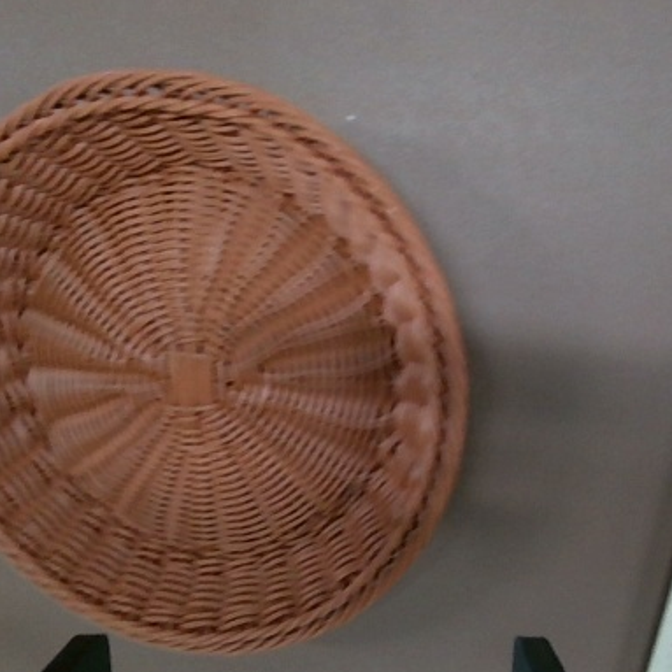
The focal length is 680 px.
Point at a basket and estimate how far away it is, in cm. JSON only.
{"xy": [190, 357], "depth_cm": 36.9}
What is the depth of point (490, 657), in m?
0.408
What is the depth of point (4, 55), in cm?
35.8
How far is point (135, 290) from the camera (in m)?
0.362
